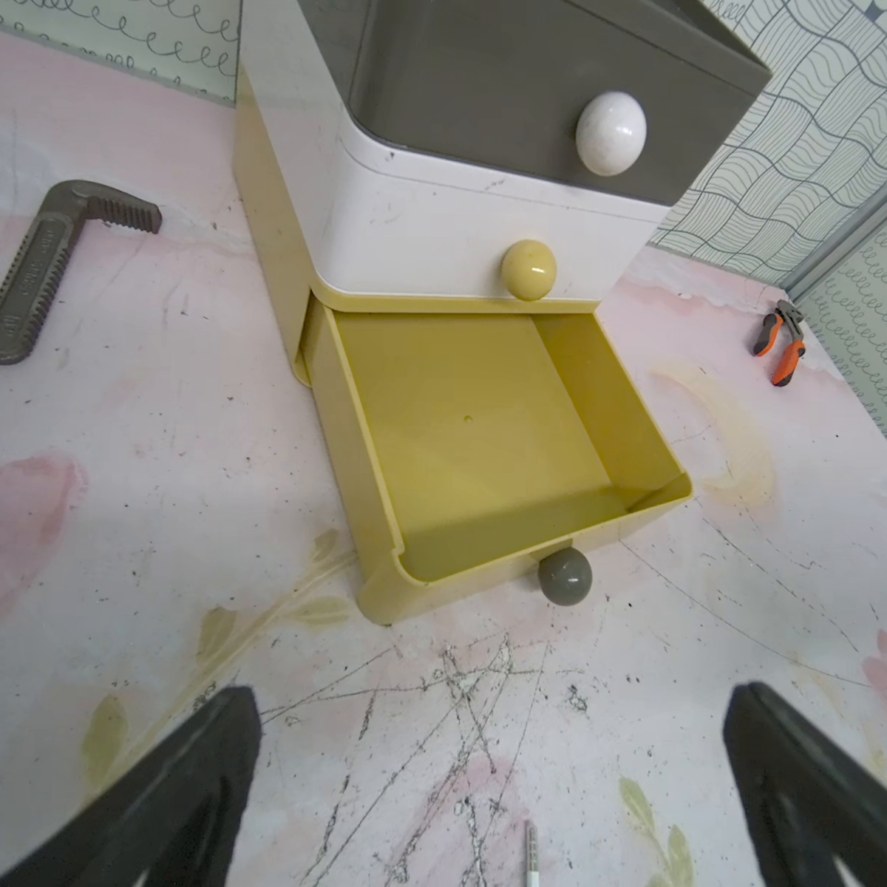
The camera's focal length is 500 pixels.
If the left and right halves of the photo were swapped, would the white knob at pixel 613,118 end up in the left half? Yes
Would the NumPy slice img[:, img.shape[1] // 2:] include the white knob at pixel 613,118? Yes
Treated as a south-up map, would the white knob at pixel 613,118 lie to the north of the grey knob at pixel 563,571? No
